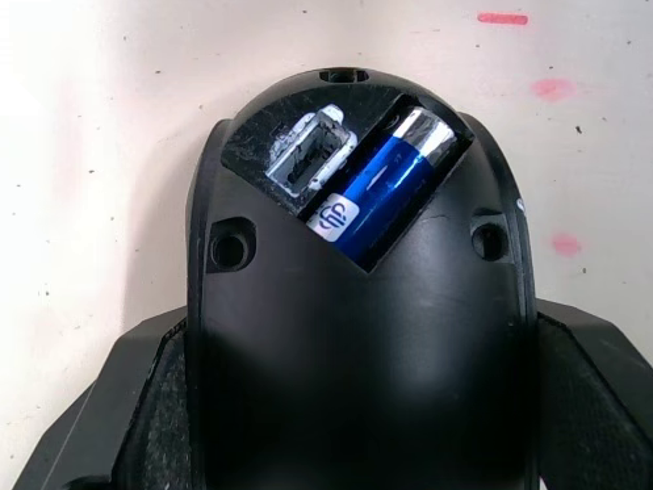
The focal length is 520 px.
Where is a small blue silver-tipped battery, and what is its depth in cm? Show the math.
Pixel: (351, 220)
Opposite edges: (333, 242), (439, 117)
Apparent size = √((439 - 333)² + (242 - 117)²) = 164 px
Actual size ≈ 2.6 cm
Depth = focal length × actual size / apparent size = 520 × 2.6 / 164 = 8.2 cm
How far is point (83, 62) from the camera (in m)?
0.11
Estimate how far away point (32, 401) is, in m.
0.10
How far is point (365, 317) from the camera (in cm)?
8.0
